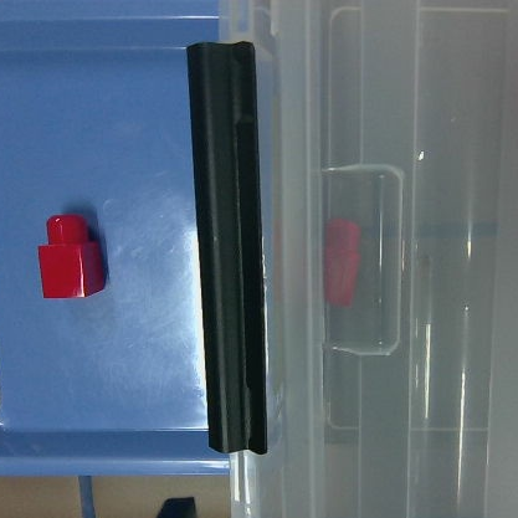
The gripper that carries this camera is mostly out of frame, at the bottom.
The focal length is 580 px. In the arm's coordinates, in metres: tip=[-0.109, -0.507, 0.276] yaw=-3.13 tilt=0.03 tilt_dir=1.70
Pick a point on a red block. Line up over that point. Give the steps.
Red block: at (71, 266)
Spot straight below the gripper: (342, 324)
Error right in the image ~ -0.186 m
Error up in the image ~ 0.051 m
Image right, in the arm's axes = (cos(yaw), sin(yaw)) = (cos(-3.13), sin(-3.13)) = (-1.000, -0.012)
Image up, in the arm's axes = (-sin(yaw), cos(yaw)) = (0.012, -1.000)
Move = error right * image right + error up * image up = -0.186 * (-1.000, -0.012) + 0.051 * (0.012, -1.000) = (0.187, -0.049) m
Target = tip + move = (-0.109, -0.507) + (0.187, -0.049) = (0.078, -0.556) m
Distance to move = sqrt(0.187**2 + (-0.049)**2) = 0.193 m
Lined up to begin with (within 0.02 m)? 0.193 >= 0.02, so no
